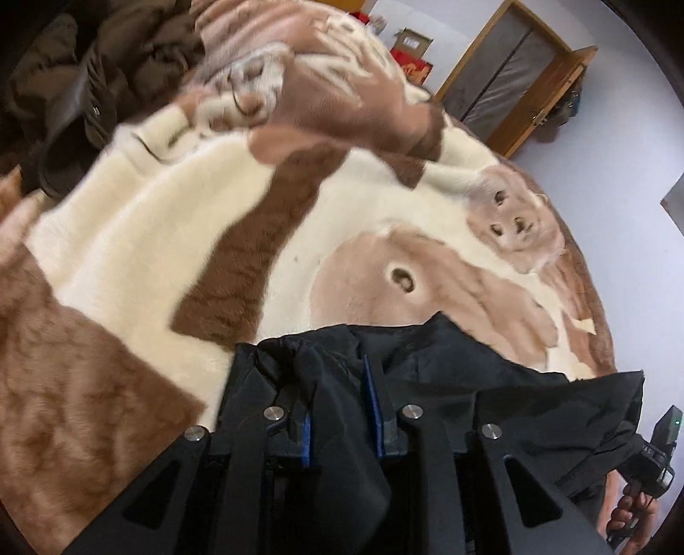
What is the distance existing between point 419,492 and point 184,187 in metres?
0.29

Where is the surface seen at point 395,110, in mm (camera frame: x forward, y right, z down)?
(370, 101, -319)

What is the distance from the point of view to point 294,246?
252 millimetres

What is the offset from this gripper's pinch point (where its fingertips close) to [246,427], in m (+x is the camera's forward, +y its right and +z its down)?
(-0.059, -0.029, 0.008)

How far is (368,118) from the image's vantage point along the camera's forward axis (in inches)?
14.26

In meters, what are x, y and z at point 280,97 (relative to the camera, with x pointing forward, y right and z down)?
(0.316, -0.089, -0.304)

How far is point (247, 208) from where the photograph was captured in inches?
9.85

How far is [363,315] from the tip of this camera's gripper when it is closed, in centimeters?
12.0

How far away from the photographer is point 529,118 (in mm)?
1336

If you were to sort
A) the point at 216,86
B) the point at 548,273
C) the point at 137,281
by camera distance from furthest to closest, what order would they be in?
the point at 548,273
the point at 216,86
the point at 137,281

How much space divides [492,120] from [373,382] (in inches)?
129.15

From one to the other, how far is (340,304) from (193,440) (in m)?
0.19

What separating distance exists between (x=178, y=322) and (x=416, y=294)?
239mm

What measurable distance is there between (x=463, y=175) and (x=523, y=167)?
2.31 m

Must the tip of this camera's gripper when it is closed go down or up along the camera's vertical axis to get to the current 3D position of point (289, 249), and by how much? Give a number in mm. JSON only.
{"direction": "up", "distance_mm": 77}

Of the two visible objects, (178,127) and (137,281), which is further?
(178,127)

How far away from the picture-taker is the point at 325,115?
35.2 centimetres

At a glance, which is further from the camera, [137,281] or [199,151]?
[199,151]

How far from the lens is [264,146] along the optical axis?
0.982ft

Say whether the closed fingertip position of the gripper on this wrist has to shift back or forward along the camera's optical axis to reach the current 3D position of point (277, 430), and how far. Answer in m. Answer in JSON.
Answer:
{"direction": "back", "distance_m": 0.056}

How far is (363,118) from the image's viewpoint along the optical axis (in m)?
0.36

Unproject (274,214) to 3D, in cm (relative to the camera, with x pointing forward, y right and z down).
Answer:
(25.9, -6.6, -8.2)

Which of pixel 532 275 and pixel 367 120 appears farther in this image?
pixel 532 275

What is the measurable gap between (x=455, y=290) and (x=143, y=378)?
1.114ft

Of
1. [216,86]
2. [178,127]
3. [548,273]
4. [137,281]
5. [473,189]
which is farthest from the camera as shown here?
[548,273]

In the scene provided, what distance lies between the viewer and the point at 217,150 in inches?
9.90

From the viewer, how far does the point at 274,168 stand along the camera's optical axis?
290 millimetres
